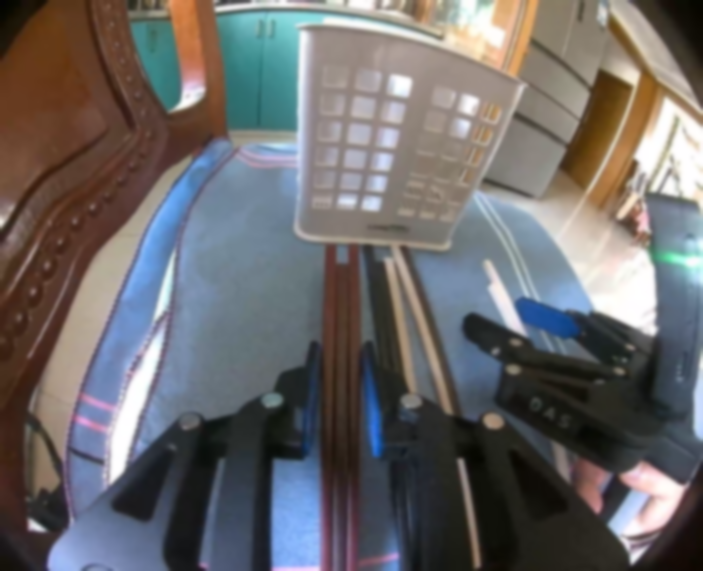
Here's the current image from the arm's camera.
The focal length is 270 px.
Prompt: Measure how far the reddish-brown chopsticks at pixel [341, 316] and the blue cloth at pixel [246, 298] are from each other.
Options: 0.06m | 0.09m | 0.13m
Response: 0.06m

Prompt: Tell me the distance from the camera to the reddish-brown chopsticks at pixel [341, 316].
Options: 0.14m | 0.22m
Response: 0.14m

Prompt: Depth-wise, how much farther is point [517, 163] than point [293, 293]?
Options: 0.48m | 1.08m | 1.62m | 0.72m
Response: 1.08m

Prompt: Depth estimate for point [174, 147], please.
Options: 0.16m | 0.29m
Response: 0.16m

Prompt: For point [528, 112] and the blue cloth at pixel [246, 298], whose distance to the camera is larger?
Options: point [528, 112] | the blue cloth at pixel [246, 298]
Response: point [528, 112]

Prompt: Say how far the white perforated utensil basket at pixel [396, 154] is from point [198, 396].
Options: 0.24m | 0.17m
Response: 0.17m

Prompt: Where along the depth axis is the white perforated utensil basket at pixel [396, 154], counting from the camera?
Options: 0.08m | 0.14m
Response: 0.14m

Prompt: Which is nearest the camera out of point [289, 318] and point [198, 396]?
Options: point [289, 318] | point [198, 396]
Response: point [198, 396]

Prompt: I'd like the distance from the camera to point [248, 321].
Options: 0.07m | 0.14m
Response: 0.14m

